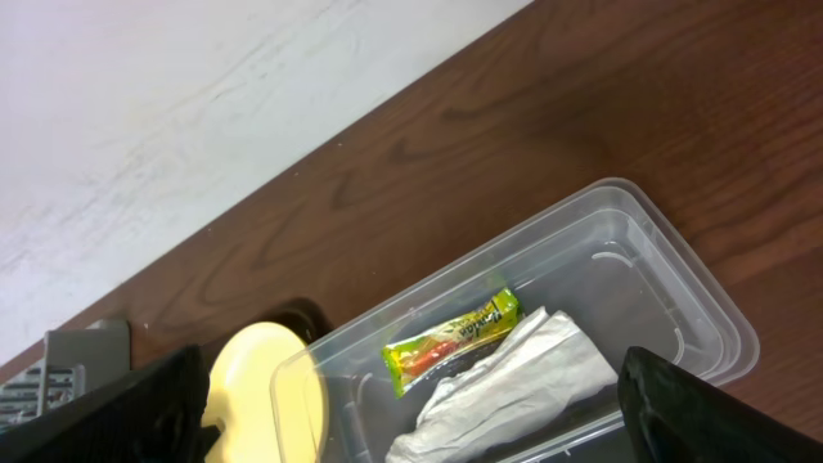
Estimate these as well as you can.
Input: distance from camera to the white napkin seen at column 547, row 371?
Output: about 32.1 cm
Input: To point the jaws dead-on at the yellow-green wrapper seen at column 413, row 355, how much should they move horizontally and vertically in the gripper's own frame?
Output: 0.3 cm right, then 17.9 cm down
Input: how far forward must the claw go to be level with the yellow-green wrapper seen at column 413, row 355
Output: about 21.3 cm
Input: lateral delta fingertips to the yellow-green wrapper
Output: 0.3 cm right
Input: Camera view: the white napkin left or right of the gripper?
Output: right
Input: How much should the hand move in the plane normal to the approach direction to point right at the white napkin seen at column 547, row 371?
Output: 10.6 cm right, then 16.2 cm down
